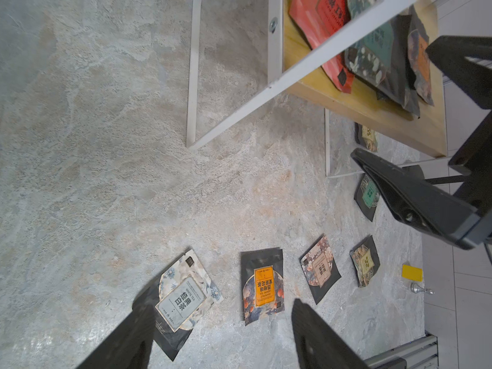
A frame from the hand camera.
Measured at the fingertips, my distance to the bag at (320, 17) is 17.7 centimetres.
